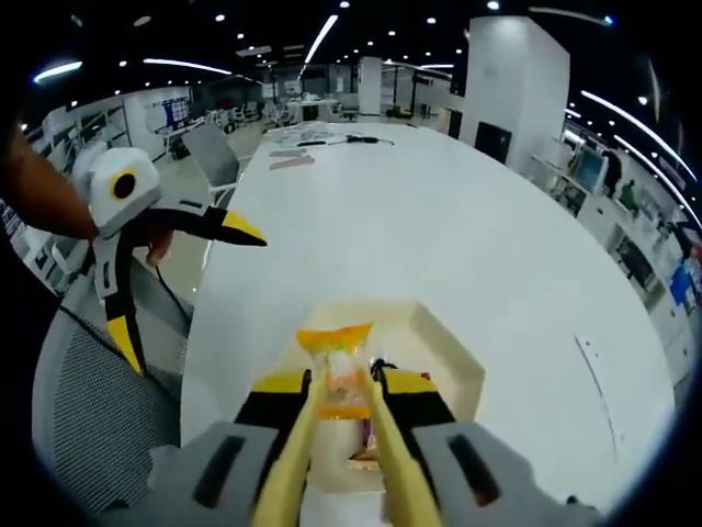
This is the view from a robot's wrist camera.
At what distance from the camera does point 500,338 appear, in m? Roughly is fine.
0.25 metres
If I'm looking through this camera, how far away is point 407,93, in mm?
4666 millimetres
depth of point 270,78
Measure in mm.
4358 millimetres
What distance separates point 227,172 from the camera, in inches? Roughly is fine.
46 inches
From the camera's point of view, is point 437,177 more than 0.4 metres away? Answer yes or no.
yes
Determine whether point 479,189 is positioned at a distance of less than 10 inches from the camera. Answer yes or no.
no
